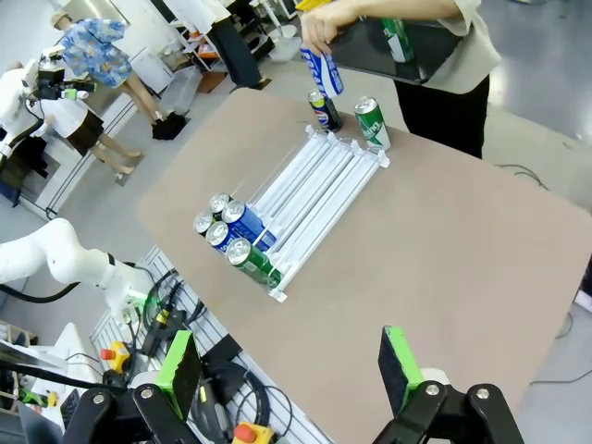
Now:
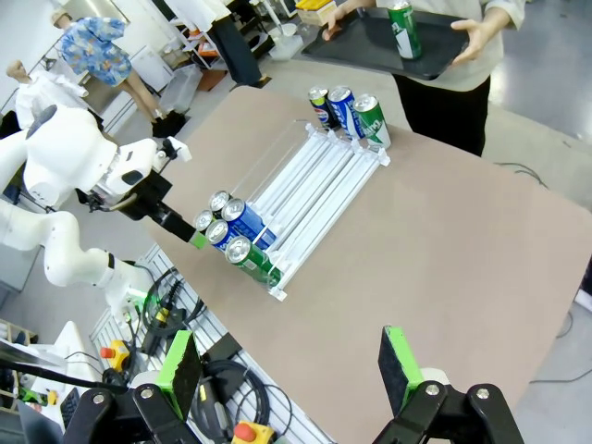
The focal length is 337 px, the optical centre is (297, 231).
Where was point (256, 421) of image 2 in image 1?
[256, 422]
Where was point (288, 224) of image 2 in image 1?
[288, 225]
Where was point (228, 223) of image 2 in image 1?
[229, 225]
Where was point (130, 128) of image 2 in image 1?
[130, 129]
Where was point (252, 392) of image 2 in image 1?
[252, 393]
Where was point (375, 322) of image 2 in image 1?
[375, 323]
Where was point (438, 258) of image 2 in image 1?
[438, 259]
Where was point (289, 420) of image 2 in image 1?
[289, 421]
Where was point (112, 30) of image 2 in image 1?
[112, 32]
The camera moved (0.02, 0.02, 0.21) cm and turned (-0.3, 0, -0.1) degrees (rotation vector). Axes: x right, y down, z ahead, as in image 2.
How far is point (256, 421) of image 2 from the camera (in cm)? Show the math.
In image 1: (256, 422)
Lens distortion: too large to triangulate
Depth ≈ 69.9 cm
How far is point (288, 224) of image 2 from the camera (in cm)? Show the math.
In image 1: (288, 225)
Lens distortion: small
Without the rotation = (288, 225) rotated by (0.3, 0, 0.1) degrees = (288, 223)
Disparity in y = 223 − 224 = -1 px, too small to triangulate
Depth ≈ 73.8 cm
